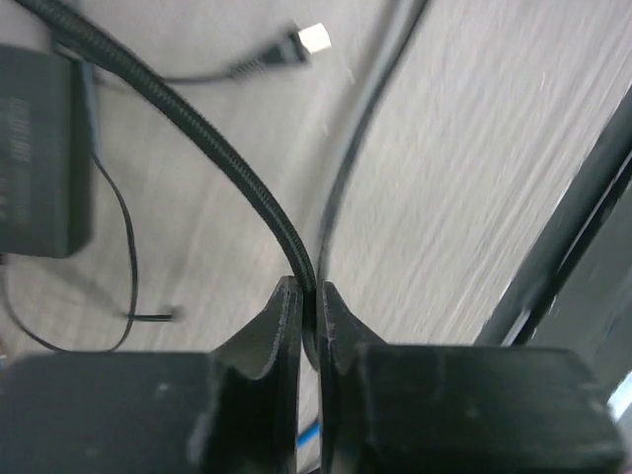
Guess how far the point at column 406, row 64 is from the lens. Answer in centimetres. Roughly 23.6 centimetres.
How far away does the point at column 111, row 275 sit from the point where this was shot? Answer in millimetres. Roughly 253 millimetres.
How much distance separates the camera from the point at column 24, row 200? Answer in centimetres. Roughly 20.2 centimetres.
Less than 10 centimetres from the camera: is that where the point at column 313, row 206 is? No.
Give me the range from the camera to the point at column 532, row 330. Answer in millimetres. Roughly 306 millimetres.
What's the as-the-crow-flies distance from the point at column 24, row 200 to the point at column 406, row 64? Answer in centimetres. Roughly 22.9 centimetres.
